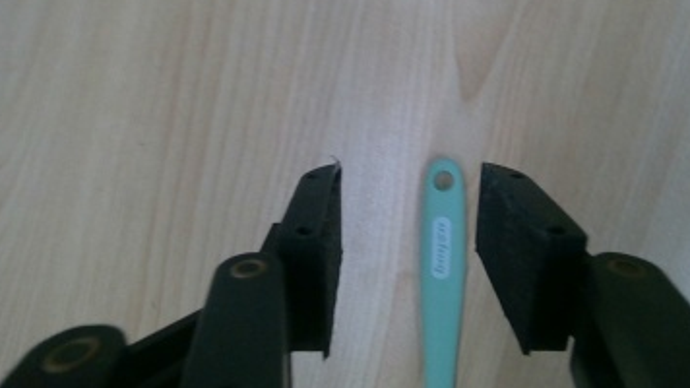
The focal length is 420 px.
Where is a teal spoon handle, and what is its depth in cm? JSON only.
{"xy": [444, 196], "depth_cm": 17.0}
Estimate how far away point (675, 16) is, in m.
0.148
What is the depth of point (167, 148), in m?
0.202
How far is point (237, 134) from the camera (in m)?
0.193
